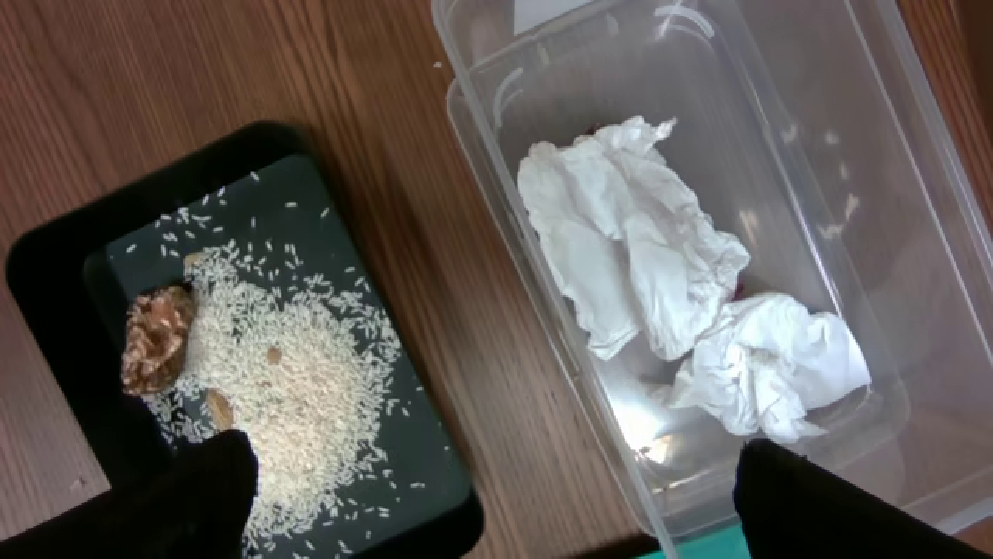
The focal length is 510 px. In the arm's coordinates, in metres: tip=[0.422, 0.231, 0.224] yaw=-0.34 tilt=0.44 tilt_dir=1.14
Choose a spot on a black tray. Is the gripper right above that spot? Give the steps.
Black tray: at (78, 277)
Spot straight below the gripper: (481, 326)
Offset right in the image ≈ -0.253 m
Offset up in the image ≈ 0.028 m
Image right, in the arm's axes = (cos(yaw), sin(yaw)) = (cos(-0.34), sin(-0.34)) = (0.943, -0.333)
Image up, in the arm's axes = (-sin(yaw), cos(yaw)) = (0.333, 0.943)
Move = offset right × image right + offset up × image up = -0.253 × (0.943, -0.333) + 0.028 × (0.333, 0.943) = (-0.229, 0.111) m
Goal = tip + move = (0.422, 0.231) + (-0.229, 0.111) = (0.193, 0.342) m
Length of the move = √((-0.229)² + 0.111²) = 0.254 m
Lined up (within 0.02 m)? 0.254 ≥ 0.02, so no
